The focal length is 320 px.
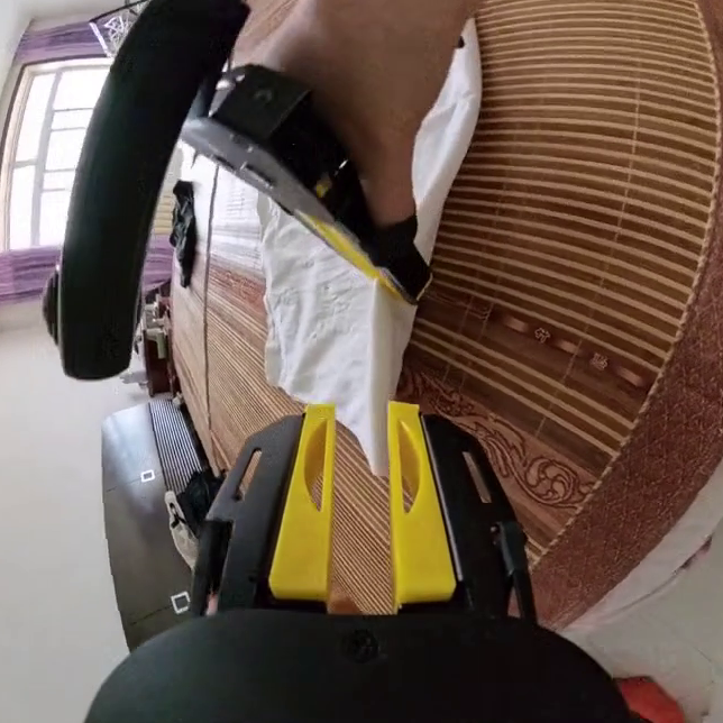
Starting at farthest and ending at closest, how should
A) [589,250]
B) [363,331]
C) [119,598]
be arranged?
[119,598], [363,331], [589,250]

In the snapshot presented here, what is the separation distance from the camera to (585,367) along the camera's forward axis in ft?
0.671

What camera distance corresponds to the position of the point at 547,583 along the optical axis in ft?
0.726

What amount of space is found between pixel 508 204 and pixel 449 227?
2.47 inches

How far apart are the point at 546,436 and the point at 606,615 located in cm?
19.3

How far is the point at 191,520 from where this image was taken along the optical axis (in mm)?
877

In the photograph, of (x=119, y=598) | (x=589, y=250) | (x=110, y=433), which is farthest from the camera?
(x=110, y=433)

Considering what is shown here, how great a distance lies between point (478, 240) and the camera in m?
0.269

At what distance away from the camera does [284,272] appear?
1.749 feet

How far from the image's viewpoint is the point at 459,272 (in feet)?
0.940

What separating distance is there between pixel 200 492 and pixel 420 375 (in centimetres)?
98.1

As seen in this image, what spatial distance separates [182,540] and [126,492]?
3.692ft

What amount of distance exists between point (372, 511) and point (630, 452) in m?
0.363

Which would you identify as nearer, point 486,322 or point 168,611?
point 486,322

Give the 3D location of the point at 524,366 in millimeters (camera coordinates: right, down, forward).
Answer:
(136, 1, 245)

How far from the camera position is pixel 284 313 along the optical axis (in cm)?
55.0

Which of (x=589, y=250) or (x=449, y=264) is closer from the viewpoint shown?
(x=589, y=250)

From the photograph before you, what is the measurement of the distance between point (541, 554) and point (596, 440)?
0.123 meters

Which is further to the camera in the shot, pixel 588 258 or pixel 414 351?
pixel 414 351

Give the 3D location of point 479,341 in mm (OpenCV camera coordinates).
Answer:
(107, -20, 277)

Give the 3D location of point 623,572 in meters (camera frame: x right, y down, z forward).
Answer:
(0.220, 0.163, 0.167)

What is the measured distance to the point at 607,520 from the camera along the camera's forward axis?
184mm

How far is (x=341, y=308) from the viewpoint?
423 mm
